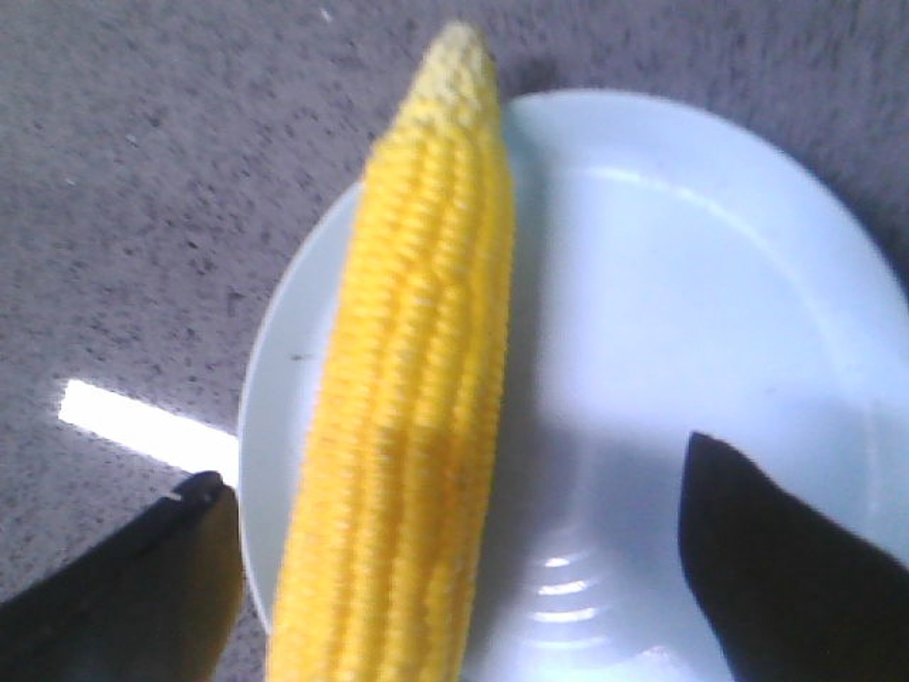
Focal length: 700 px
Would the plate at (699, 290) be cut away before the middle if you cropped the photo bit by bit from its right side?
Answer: Yes.
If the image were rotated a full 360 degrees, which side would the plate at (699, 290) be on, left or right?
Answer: Right.
